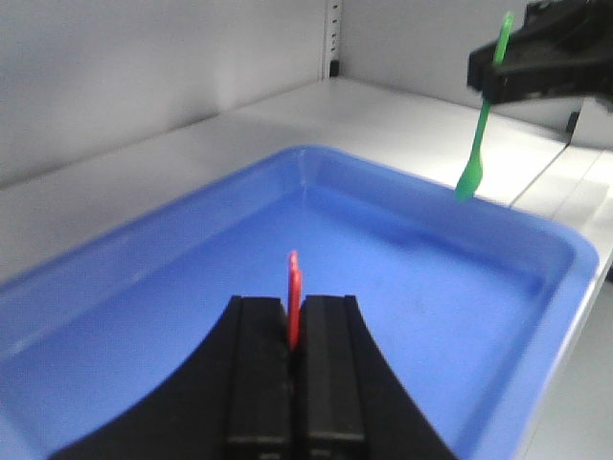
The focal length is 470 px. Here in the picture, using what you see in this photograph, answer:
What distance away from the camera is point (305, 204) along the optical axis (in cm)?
40.3

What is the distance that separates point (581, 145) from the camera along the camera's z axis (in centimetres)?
53.2

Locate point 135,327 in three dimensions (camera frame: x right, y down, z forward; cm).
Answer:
(-9.6, 7.2, 28.7)

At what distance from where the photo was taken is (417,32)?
63.7 cm

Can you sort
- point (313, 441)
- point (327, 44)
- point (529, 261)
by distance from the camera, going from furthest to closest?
1. point (327, 44)
2. point (529, 261)
3. point (313, 441)

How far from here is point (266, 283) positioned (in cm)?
31.8

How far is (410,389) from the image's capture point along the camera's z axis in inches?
9.71

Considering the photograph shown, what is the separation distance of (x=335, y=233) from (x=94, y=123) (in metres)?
0.283

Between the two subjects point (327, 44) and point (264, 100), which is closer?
point (264, 100)

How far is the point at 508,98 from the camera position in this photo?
0.840ft

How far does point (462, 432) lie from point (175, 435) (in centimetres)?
20.2

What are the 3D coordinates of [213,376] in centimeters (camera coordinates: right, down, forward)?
(-1.4, 3.0, 8.3)

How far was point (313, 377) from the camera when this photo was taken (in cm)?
8.5

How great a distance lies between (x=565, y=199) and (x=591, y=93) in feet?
0.662

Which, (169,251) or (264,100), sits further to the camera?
(264,100)

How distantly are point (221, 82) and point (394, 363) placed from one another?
432mm

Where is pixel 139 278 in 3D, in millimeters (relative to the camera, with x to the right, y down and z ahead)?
(-106, 48, 324)

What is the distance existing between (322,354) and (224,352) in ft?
0.062

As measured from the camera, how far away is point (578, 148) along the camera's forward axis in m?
0.522

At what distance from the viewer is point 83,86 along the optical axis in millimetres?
464

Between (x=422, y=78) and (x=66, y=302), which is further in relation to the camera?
(x=422, y=78)

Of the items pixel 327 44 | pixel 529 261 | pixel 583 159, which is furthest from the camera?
pixel 327 44
